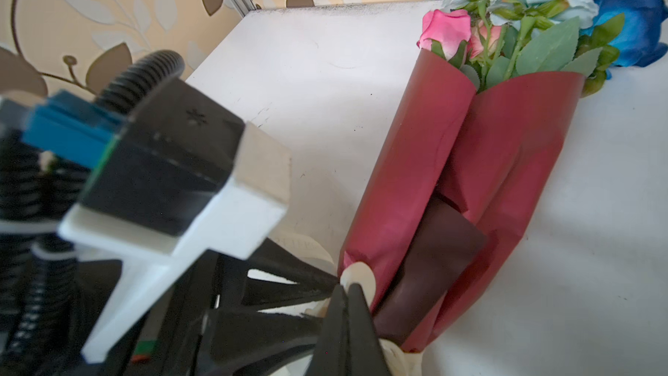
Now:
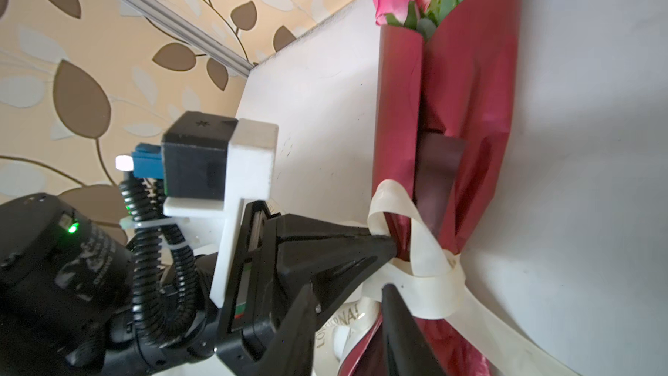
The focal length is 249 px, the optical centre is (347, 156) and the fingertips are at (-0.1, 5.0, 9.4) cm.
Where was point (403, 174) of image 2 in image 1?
[398, 236]
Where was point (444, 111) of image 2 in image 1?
[469, 186]
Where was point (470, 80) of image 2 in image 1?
[509, 165]
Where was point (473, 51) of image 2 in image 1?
[520, 135]
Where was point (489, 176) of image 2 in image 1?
[485, 276]
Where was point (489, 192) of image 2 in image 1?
[478, 292]
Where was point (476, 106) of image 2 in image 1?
[501, 193]
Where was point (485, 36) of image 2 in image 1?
[539, 125]
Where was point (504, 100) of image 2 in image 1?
[528, 200]
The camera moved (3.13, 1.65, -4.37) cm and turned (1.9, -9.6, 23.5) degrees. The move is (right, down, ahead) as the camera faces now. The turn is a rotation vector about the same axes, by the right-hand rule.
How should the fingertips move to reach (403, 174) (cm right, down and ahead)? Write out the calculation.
In image 1: (398, 236)
Lens distortion: small
Corrected for the turn = (398, 236) rotated by (-1.9, 9.6, -23.5) degrees = (475, 212)
Shift in x = 475 - 403 = 72 px
Pixels from centre = 475 - 347 = 128 px
Depth = (focal length · move right - pixels from centre · move ahead) / shift = (249 · 3.13 - 128 · (-4.37)) / 72 = (779.37 - (-559.36)) / 72 = 1338.73 / 72 = 18.6 cm
Right of the camera = (x - centre x) · depth / focal length = (403 - 347) · 18.6 / 249 = 4.2 cm
Down from the camera = (y - centre y) · depth / focal length = (174 - 156) · 18.6 / 249 = 1.3 cm
From the fingertips = (right, down, depth) - fingertips = (4.2, 1.3, 18.6) - (-0.1, 5.0, 9.4) = (4.3, -3.7, 9.2) cm
Between the fingers? no
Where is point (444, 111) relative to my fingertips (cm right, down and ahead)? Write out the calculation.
In image 1: (469, 186)
Lens distortion: small
Corrected for the turn = (469, 186) rotated by (-1.9, 9.6, -23.5) degrees = (529, 132)
Shift in x = 529 - 444 = 85 px
Pixels from centre = 529 - 347 = 182 px
Depth = (focal length · move right - pixels from centre · move ahead) / shift = (249 · 3.13 - 182 · (-4.37)) / 85 = (779.37 - (-795.34)) / 85 = 1574.71 / 85 = 18.5 cm
Right of the camera ≈ 7.2 cm
Down from the camera ≈ -3.1 cm
From the fingertips = (right, down, depth) - fingertips = (7.2, -3.1, 18.5) - (-0.1, 5.0, 9.4) = (7.3, -8.1, 9.1) cm
Between the fingers? no
